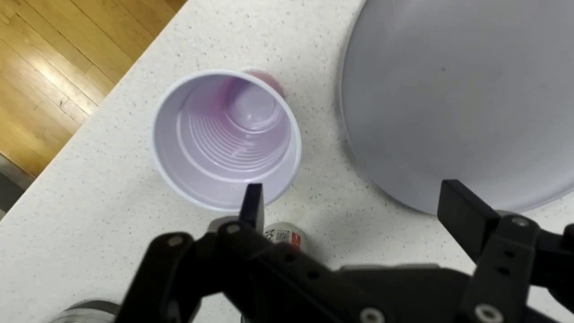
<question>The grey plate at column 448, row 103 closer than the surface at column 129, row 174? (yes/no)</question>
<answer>yes</answer>
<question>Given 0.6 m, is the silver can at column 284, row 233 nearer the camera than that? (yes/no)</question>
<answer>yes</answer>
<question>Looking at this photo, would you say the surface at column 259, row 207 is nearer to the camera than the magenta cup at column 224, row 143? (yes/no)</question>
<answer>yes</answer>
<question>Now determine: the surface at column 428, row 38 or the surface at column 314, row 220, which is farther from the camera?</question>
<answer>surface at column 314, row 220</answer>
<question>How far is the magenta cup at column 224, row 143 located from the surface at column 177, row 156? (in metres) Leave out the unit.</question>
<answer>0.060</answer>
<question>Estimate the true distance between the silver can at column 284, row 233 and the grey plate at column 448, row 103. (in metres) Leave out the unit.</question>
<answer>0.199</answer>
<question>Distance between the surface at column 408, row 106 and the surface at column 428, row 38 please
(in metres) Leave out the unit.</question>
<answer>0.059</answer>
